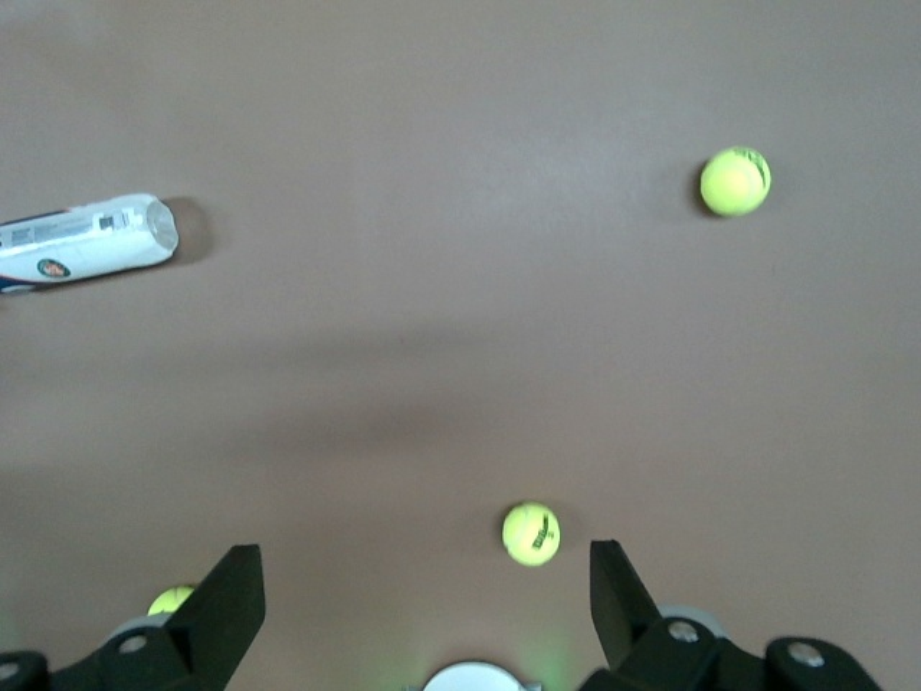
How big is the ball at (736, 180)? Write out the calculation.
True size: about 6.8 cm
Endpoints: (736, 147), (736, 215)
Size in the image = 215 - 147 = 68 px
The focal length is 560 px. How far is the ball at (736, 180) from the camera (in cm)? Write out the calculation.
Distance = focal length * true size / size in the image = 560 * 6.8 / 68 = 56.0 cm
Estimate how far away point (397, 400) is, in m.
0.68
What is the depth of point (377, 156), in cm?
62.2
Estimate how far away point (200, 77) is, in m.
0.61
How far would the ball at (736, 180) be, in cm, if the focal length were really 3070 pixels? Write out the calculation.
Distance = focal length * true size / size in the image = 3070 * 6.8 / 68 = 307.0 cm
